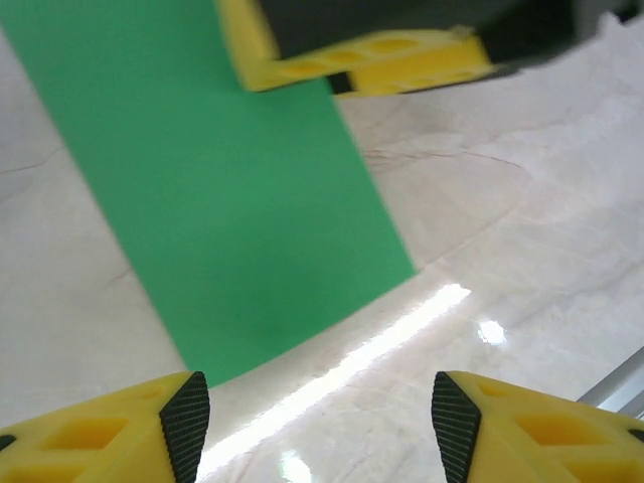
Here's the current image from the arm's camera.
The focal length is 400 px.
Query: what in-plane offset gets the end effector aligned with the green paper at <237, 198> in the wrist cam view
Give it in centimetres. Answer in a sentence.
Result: Centering the claw on the green paper at <237, 198> means moving it 2.9 cm left and 2.4 cm up.
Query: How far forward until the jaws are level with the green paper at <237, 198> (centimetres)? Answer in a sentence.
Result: The approach depth from the fingertips to the green paper at <237, 198> is about 6.7 cm.
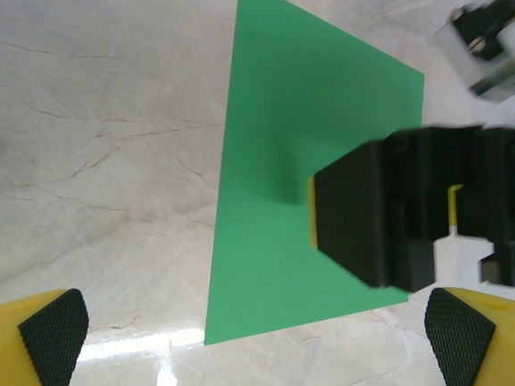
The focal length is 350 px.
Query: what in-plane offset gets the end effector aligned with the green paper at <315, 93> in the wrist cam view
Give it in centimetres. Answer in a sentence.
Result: Centering the claw on the green paper at <315, 93> means moving it 3.9 cm right and 2.2 cm up.
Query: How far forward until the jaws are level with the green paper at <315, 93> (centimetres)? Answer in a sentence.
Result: The approach depth from the fingertips to the green paper at <315, 93> is about 14.9 cm.
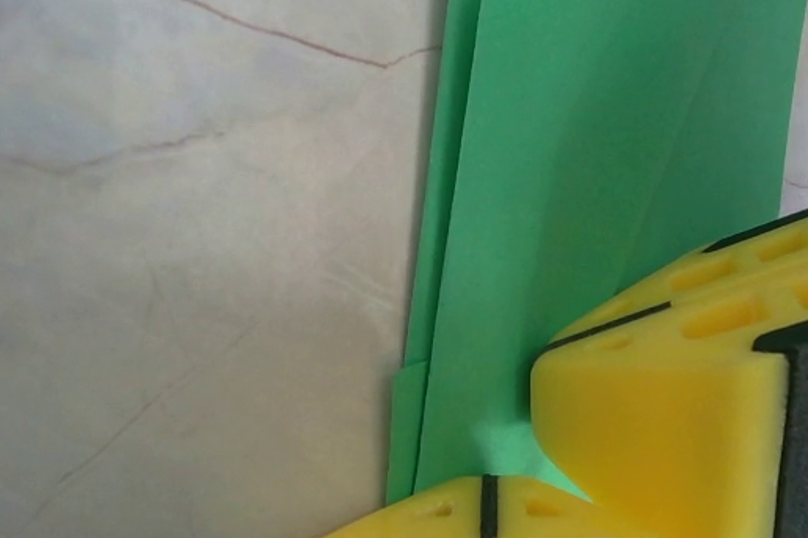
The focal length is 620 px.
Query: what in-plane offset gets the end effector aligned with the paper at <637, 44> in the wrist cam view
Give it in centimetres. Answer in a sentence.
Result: Centering the claw on the paper at <637, 44> means moving it 2.2 cm right and 6.3 cm up.
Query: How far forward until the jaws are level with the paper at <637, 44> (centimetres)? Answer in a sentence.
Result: The approach depth from the fingertips to the paper at <637, 44> is about 3.1 cm.
